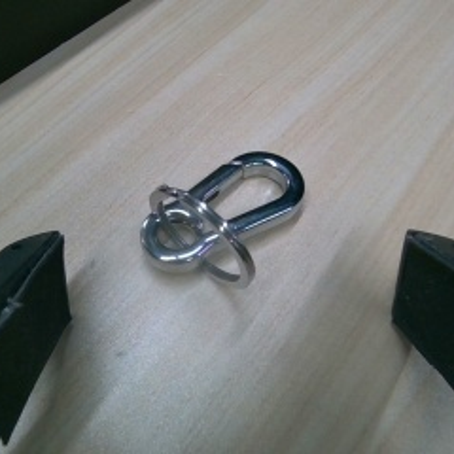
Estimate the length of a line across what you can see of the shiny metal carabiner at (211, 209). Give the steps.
Physical span ≈ 3.4 cm
Edges: (151, 195), (273, 225)
Apparent span = √((273 - 151)² + (225 - 195)²) = 126 px
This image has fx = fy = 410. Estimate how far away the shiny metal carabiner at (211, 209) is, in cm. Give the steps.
Distance from the camera = focal length × physical span / apparent span = 410 × 3.4 / 126 = 11.1 cm
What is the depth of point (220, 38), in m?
0.152
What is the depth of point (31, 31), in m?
0.136
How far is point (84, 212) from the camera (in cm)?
11.5
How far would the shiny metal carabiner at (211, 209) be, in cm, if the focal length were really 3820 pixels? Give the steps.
Distance from the camera = focal length × physical span / apparent span = 3820 × 3.4 / 126 = 103.1 cm
